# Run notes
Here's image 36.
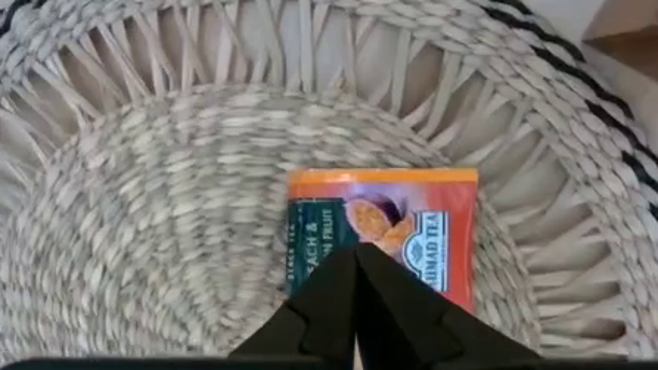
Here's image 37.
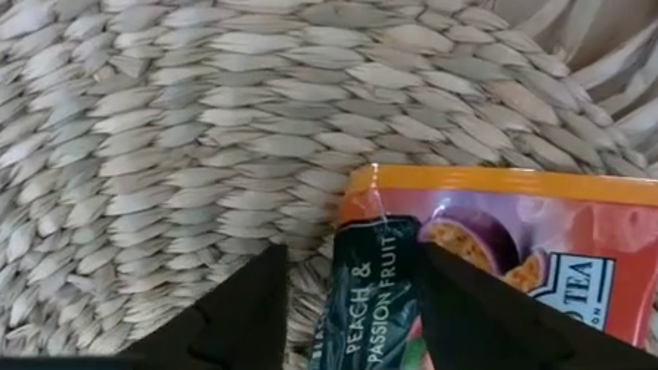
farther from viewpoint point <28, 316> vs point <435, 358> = point <28, 316>
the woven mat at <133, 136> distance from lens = 0.099 m
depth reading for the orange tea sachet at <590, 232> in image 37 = 0.101 m
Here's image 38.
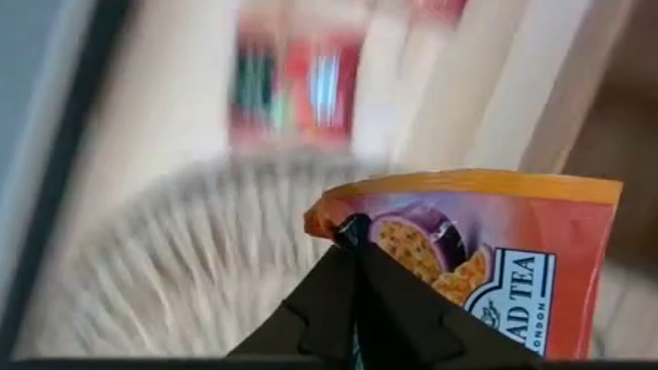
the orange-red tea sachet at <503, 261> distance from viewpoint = 0.103 m
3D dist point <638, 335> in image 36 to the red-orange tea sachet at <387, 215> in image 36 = 0.115 m
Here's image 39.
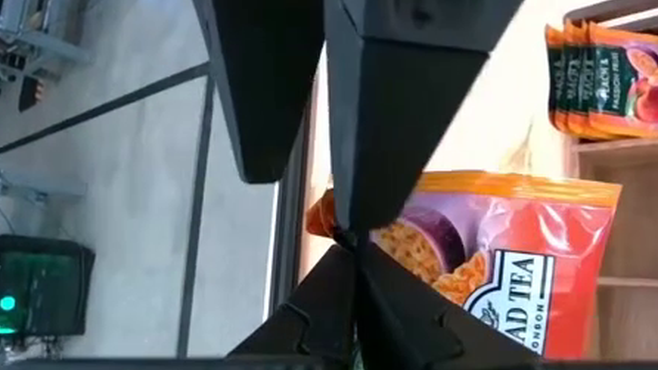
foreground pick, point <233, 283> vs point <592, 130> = point <592, 130>
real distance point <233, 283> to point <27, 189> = 2.654 m
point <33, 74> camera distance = 4.253 m
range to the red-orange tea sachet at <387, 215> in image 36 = 0.189 m
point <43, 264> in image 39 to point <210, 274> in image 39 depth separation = 0.683 m
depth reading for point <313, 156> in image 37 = 0.101 m
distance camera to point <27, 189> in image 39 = 3.610 m
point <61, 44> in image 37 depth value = 0.093 m
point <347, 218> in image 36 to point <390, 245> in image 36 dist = 0.020 m
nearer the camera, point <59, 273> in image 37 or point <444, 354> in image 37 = point <444, 354> in image 37
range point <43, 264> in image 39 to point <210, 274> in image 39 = 1.331 m
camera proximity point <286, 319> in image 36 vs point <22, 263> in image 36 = point <286, 319> in image 36
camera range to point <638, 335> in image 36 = 0.197 m
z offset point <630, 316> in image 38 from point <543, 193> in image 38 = 0.147 m
